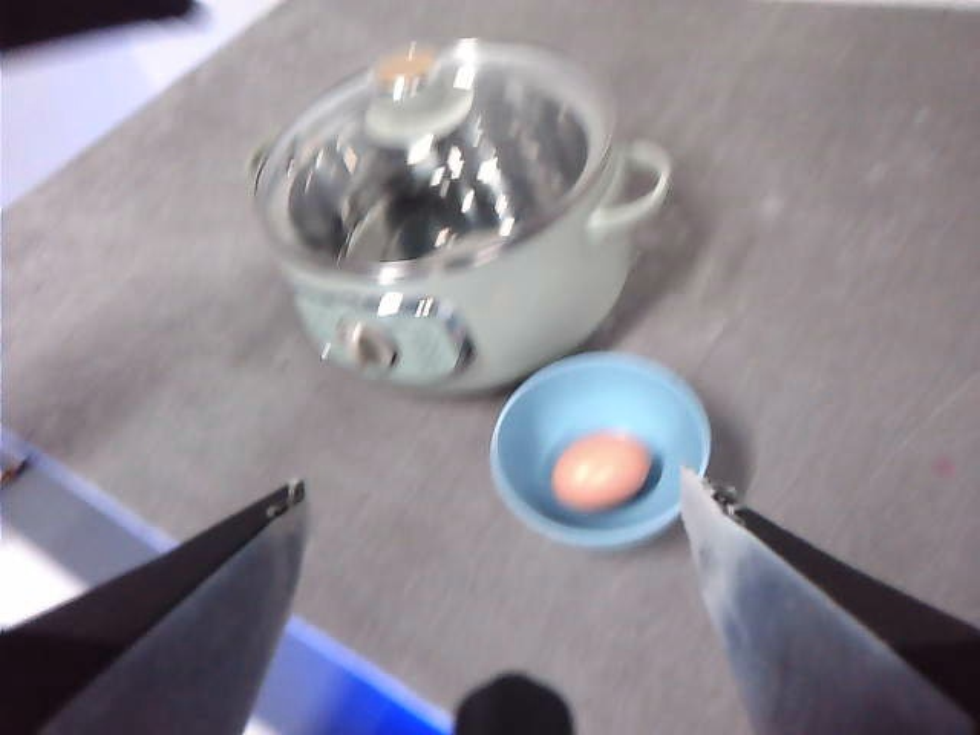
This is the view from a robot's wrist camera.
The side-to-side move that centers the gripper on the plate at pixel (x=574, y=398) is 0.05 m right.
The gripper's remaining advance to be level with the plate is 0.28 m.
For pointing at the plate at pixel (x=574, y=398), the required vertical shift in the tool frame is down.
